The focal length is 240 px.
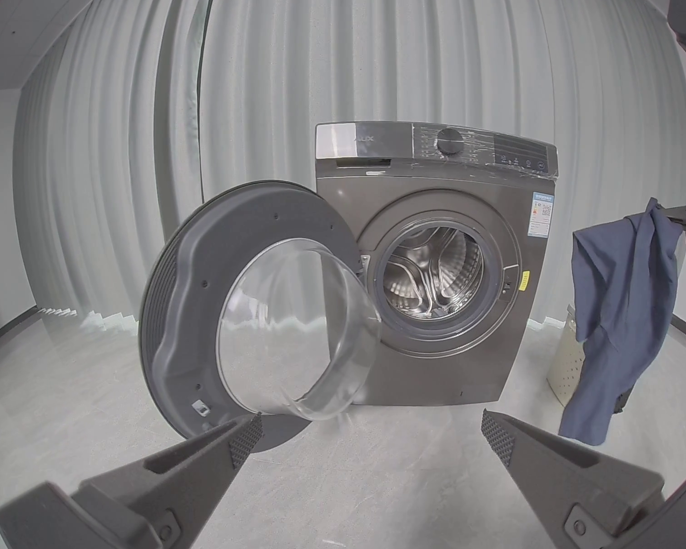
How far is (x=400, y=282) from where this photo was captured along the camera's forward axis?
65.5 centimetres

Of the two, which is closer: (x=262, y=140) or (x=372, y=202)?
(x=372, y=202)

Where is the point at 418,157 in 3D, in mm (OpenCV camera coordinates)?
(157, -255, 470)

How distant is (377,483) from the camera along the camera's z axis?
0.48 meters

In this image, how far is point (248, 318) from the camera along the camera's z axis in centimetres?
28.3

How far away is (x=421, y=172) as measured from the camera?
0.49 metres

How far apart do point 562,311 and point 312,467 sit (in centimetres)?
159.4

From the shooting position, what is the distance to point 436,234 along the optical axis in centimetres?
57.4

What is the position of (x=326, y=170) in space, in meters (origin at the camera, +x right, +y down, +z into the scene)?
(-0.040, -0.236, 0.518)

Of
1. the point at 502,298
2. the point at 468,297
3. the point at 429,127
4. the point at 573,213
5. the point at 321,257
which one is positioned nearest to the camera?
the point at 321,257

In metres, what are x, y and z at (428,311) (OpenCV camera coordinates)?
(0.249, 0.108, 0.655)

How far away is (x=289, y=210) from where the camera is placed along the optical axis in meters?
0.33

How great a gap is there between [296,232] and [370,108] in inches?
35.04

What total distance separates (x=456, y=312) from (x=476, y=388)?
0.29m

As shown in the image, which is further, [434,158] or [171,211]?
[171,211]

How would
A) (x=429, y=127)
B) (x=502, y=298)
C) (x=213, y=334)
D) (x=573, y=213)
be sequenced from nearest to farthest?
(x=213, y=334), (x=429, y=127), (x=502, y=298), (x=573, y=213)

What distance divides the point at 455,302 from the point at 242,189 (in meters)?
0.59

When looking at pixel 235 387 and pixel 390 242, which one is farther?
pixel 390 242

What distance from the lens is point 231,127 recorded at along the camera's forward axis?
3.304 feet

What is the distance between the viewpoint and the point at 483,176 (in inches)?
18.25

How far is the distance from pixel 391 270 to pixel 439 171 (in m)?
0.28

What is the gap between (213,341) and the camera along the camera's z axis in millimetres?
256

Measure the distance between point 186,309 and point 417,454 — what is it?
0.69m
